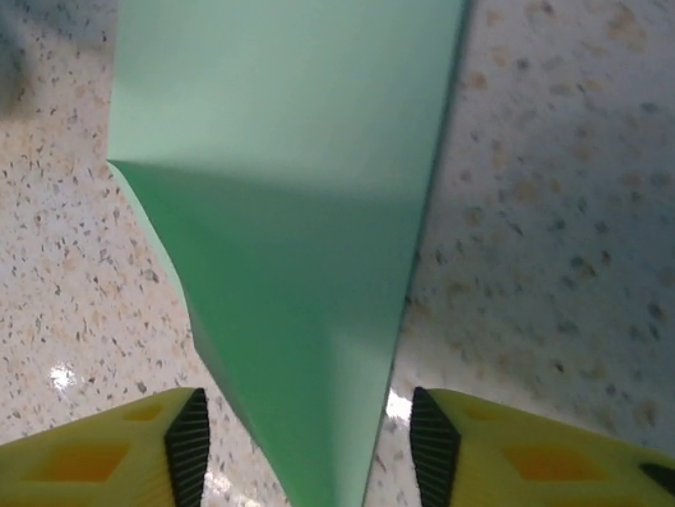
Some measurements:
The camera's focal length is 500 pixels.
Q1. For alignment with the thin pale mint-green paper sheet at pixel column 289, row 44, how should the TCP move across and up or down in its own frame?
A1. 5 millimeters left; 59 millimeters up

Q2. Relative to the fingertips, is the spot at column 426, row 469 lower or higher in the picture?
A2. lower

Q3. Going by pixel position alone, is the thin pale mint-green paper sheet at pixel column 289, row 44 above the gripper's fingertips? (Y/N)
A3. Y

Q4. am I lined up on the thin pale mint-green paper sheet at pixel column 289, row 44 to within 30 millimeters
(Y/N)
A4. N

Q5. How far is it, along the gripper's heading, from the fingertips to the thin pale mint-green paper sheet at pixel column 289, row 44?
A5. approximately 60 millimeters

